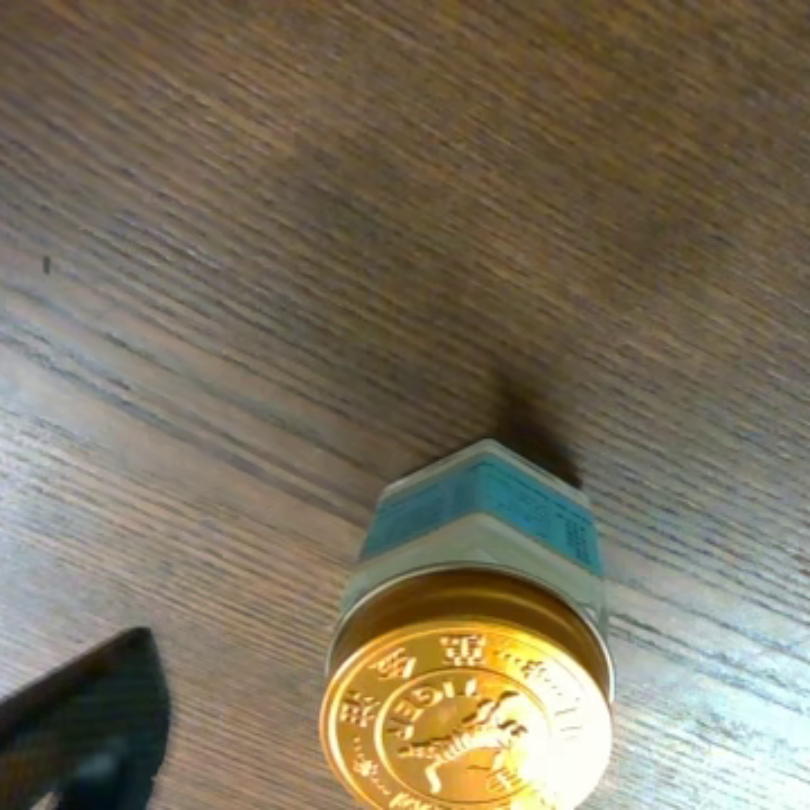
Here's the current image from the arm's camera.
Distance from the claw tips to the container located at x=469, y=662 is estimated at 0.7cm.
